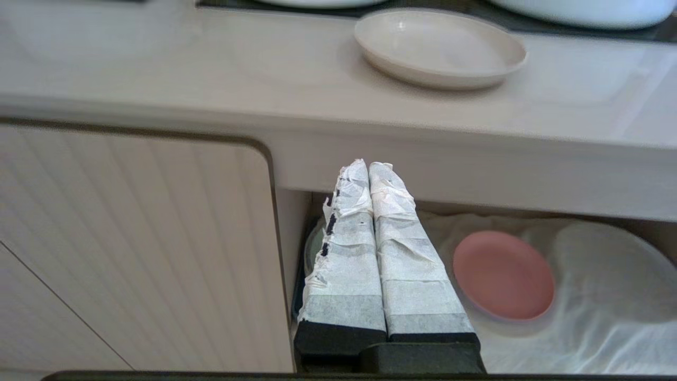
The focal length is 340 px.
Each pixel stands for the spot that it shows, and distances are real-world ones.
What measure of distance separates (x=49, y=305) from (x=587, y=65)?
920 mm

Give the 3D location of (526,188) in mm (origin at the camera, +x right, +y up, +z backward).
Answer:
(195, 6, -360)

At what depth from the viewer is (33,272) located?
0.526m

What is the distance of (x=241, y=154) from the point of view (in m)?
0.337

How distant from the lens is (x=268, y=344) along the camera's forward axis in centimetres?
65.0

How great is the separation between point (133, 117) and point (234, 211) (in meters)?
0.138

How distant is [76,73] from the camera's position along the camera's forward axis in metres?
0.352

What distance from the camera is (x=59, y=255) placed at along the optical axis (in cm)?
48.7

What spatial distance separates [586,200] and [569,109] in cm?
10.0

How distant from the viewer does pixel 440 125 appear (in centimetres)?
31.4

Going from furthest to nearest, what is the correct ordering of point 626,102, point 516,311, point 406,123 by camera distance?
1. point 516,311
2. point 626,102
3. point 406,123

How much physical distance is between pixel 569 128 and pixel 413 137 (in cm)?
15.0

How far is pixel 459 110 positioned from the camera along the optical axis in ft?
1.104

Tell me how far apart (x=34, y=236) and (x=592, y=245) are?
1.015 metres

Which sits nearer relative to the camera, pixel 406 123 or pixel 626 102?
pixel 406 123

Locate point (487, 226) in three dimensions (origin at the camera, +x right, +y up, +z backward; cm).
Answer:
(35.2, -7.6, -82.1)

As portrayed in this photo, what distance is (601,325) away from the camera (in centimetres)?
63.9

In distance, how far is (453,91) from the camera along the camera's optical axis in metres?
0.364

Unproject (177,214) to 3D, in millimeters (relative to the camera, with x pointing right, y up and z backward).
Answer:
(-191, -24, -405)

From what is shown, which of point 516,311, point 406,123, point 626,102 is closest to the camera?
point 406,123

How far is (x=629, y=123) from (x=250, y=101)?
14.68 inches

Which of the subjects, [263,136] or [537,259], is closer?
[263,136]
